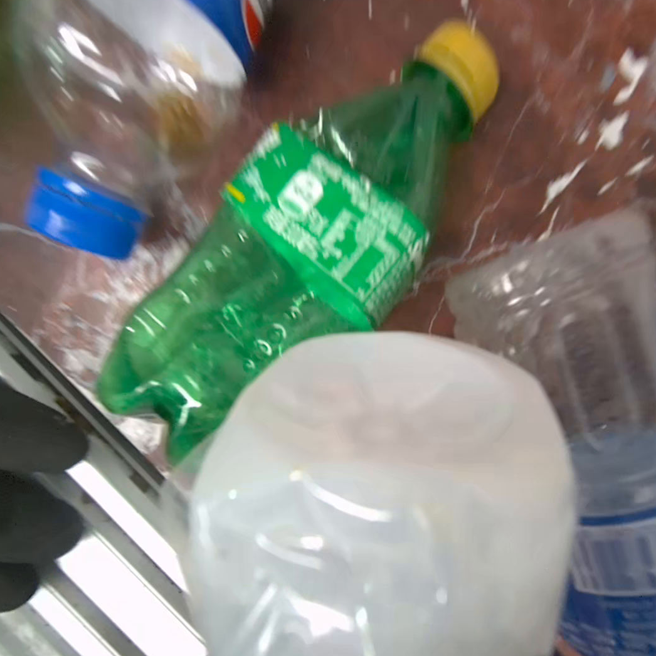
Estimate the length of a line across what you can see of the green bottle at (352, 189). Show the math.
Actual span ≈ 15.5 cm
Edges: (170, 432), (473, 29)
Span in pixels = √((473 − 170)² + (432 − 29)²) = 504 px
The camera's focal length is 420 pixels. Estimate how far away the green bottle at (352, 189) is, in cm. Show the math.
Depth = focal length × actual span ÷ span in pixels = 420 × 15.5 ÷ 504 = 12.9 cm
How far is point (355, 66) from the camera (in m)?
0.167
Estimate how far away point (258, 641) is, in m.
0.061
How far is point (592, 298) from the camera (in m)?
0.108
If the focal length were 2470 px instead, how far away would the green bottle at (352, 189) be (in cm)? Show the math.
Depth = focal length × actual span ÷ span in pixels = 2470 × 15.5 ÷ 504 = 76.0 cm
